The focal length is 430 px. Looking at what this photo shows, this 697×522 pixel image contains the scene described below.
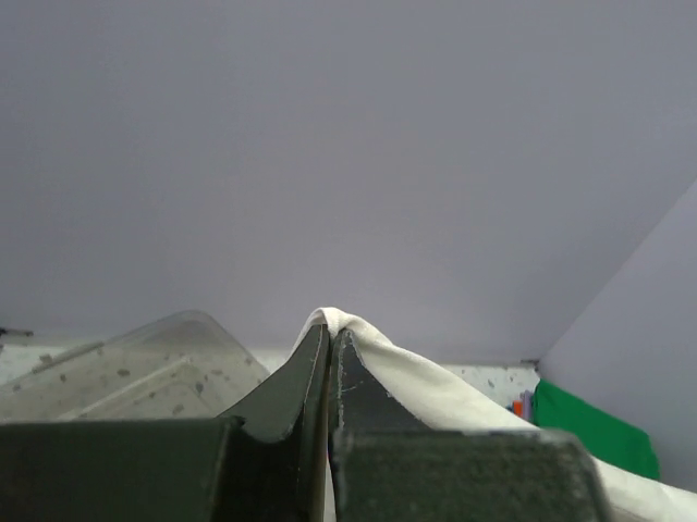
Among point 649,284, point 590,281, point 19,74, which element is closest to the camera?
point 19,74

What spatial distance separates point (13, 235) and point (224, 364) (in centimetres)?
37.6

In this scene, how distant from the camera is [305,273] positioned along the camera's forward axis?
0.754 meters

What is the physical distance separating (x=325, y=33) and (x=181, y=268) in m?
0.416

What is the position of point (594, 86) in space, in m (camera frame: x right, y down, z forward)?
(0.370, -0.277, 0.652)

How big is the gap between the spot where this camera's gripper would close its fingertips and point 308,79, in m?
0.475

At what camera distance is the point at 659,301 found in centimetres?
87.5

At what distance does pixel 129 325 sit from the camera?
2.407 feet

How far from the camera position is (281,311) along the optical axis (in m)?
0.796

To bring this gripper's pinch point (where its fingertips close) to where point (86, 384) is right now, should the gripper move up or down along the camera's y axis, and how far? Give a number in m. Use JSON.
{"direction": "down", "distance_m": 0.163}

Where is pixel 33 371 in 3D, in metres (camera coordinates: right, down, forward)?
(-0.492, 0.163, 0.640)

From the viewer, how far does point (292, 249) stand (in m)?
0.716

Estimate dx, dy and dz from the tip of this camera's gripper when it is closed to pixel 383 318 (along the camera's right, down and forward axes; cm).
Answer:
(6.6, 8.6, 72.7)

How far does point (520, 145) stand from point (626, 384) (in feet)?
1.955

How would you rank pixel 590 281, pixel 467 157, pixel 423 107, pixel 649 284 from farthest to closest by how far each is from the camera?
1. pixel 590 281
2. pixel 649 284
3. pixel 467 157
4. pixel 423 107

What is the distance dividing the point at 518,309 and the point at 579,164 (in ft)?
1.178

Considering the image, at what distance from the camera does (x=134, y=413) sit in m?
0.644

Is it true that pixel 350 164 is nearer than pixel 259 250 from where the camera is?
Yes

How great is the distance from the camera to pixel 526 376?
1.041 m

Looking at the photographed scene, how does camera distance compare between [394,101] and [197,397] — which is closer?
[394,101]

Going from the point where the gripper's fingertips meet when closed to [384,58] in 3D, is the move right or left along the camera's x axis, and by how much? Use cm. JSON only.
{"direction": "right", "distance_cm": 4.6}

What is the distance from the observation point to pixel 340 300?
2.681 ft

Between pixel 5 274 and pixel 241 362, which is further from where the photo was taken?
pixel 241 362

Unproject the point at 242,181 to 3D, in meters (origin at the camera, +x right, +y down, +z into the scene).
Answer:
(-0.165, -0.122, 0.616)

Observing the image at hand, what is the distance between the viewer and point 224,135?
567mm

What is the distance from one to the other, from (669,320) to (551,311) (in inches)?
9.01

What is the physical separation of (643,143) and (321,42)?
60.6 centimetres
